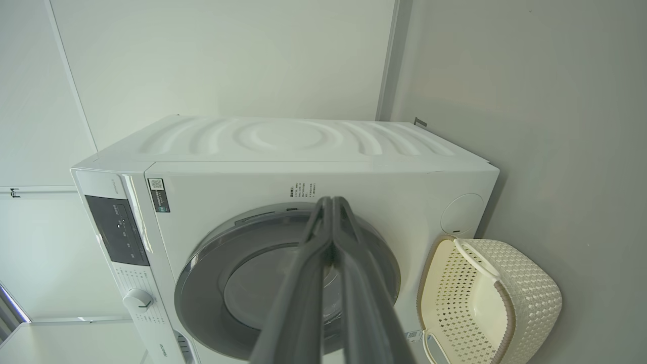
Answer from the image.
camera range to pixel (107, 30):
0.769 m
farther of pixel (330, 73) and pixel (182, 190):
pixel (330, 73)
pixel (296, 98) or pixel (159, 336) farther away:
pixel (296, 98)
